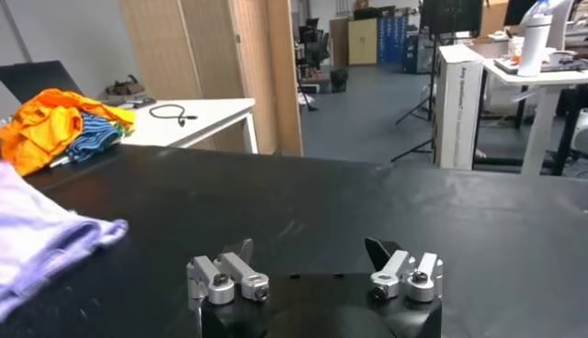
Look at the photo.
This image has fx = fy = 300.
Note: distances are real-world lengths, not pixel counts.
Distance between the point at (x=455, y=188) and the point at (x=120, y=167) please
~72.9 centimetres
Estimate how far from the lens the point at (x=322, y=111) is.
~409.2 centimetres
What's the z-distance of the point at (x=73, y=297) from the camera?
~35.7 centimetres
distance from camera to the point at (x=455, y=188)?
~47.3 centimetres
